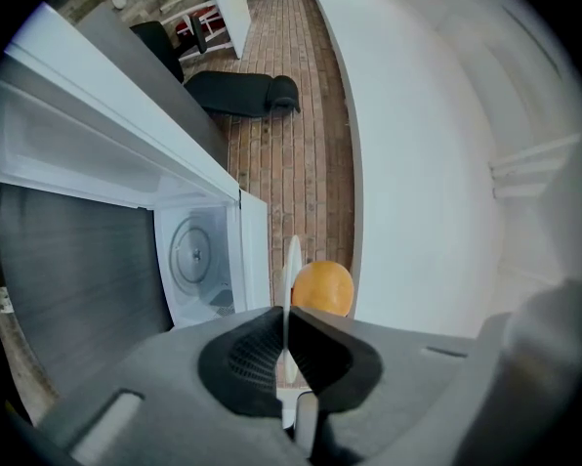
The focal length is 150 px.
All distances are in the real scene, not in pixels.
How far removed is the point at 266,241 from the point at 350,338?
491 millimetres

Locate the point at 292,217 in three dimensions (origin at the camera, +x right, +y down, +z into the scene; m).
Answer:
(0.008, -0.083, 0.775)

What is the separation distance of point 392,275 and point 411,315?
34.9cm

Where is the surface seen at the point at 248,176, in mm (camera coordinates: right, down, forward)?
(-229, -310, 757)

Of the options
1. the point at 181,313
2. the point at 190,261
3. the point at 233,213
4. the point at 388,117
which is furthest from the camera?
the point at 388,117

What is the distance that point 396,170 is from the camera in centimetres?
61.0

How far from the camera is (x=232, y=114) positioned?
511 millimetres

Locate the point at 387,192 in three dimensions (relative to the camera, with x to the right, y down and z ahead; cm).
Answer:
(45.6, -19.3, 62.0)

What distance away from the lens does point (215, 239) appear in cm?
52.8

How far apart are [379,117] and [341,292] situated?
35.23 inches

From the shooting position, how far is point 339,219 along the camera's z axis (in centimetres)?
77.0

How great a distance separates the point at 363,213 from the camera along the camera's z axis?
0.631 metres

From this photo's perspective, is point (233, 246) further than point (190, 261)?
No

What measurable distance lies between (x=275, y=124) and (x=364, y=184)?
584 mm

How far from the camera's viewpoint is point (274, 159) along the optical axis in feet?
2.455

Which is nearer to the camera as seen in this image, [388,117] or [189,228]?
[189,228]

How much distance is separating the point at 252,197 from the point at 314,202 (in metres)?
0.471

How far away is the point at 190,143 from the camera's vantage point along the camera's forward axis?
120 mm

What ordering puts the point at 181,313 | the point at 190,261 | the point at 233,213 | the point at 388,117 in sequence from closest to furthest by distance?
the point at 233,213, the point at 181,313, the point at 190,261, the point at 388,117

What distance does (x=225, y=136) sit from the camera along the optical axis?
0.680 m

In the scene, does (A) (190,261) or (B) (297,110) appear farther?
(B) (297,110)

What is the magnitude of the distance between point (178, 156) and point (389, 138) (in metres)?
0.874

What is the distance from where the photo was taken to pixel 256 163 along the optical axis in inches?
29.56
